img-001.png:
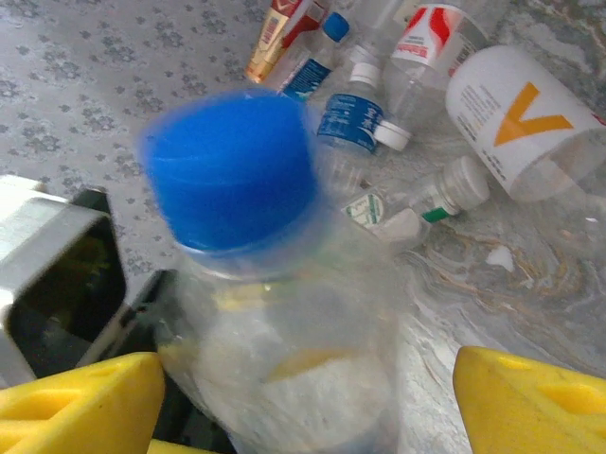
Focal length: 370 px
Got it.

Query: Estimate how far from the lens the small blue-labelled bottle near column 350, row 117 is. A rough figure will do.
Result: 38 centimeters.
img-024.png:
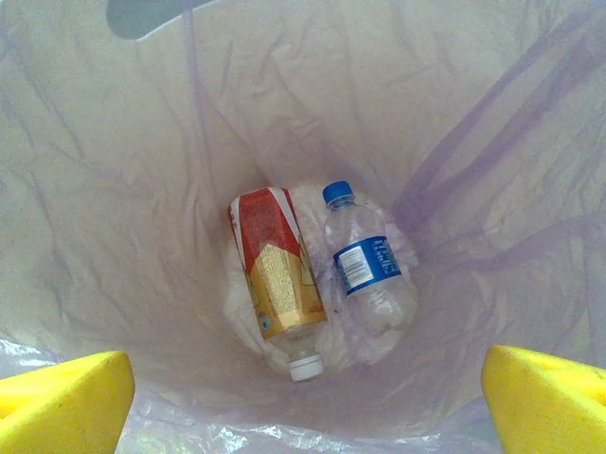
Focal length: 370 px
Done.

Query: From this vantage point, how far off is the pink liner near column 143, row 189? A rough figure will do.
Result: 26 centimeters.
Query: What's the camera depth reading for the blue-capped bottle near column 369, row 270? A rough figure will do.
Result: 34 centimeters.
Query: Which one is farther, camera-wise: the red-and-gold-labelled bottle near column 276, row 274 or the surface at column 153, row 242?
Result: The red-and-gold-labelled bottle near column 276, row 274.
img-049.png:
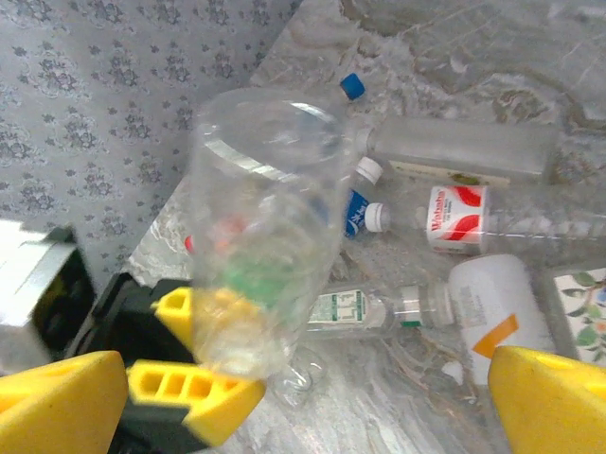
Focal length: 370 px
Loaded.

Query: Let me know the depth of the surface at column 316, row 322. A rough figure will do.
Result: 37 centimeters.
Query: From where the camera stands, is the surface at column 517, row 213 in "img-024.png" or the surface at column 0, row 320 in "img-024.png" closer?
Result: The surface at column 0, row 320 in "img-024.png".
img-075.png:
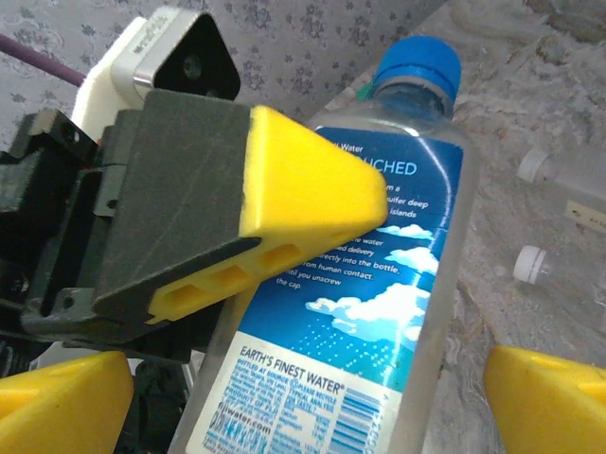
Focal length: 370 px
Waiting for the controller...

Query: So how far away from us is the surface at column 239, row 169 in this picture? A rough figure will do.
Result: 8 centimeters.
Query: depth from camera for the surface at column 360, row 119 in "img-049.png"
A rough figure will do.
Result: 50 centimeters.
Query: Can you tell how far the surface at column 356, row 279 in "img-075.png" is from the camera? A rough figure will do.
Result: 9 centimeters.
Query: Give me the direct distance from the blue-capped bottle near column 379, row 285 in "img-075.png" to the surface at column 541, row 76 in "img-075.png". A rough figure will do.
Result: 47 centimeters.
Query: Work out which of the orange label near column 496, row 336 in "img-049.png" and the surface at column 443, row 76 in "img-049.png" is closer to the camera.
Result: The orange label near column 496, row 336 in "img-049.png".
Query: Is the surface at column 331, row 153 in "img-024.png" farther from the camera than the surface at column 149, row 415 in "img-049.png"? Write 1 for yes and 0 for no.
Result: 1
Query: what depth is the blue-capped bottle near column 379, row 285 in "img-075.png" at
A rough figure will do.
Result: 9 centimeters.
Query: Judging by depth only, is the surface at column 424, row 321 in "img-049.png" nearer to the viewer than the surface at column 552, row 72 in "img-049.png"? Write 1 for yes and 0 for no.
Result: 1
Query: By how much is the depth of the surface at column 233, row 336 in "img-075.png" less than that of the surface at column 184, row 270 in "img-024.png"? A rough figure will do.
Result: 23 centimeters.
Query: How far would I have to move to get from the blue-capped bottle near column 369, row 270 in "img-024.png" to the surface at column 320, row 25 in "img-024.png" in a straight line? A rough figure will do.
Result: 21 centimeters.
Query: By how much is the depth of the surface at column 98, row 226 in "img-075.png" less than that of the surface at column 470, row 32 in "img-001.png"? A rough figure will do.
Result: 21 centimeters.
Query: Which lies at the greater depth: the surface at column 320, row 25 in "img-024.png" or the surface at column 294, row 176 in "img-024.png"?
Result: The surface at column 294, row 176 in "img-024.png".
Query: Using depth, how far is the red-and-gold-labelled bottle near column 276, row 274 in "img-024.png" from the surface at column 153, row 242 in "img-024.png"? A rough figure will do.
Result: 11 centimeters.
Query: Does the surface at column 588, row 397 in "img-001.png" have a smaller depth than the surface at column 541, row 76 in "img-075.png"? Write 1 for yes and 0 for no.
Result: 1
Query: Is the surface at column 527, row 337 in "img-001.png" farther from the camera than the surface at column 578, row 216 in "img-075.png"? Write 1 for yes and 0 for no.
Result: 0
